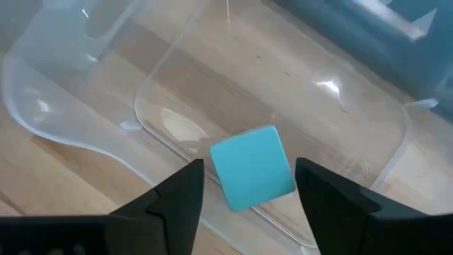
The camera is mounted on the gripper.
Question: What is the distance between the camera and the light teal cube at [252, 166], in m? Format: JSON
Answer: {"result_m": 0.099}

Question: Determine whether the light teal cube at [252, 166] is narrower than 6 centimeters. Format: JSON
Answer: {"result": true}

